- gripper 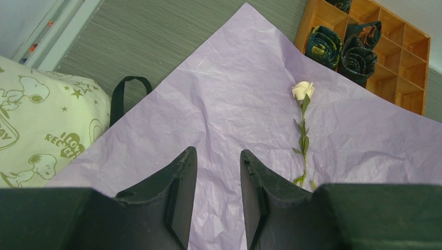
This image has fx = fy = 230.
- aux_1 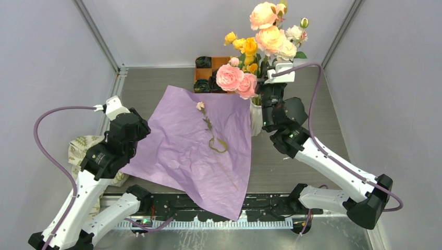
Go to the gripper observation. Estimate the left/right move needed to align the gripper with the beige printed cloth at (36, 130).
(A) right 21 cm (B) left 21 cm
B
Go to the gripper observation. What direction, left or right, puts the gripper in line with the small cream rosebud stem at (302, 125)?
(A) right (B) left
A
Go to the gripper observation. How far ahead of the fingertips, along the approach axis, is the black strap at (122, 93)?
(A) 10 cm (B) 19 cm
B
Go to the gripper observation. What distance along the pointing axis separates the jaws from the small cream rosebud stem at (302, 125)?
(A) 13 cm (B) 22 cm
B
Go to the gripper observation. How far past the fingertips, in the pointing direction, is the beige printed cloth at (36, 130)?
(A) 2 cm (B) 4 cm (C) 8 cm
C
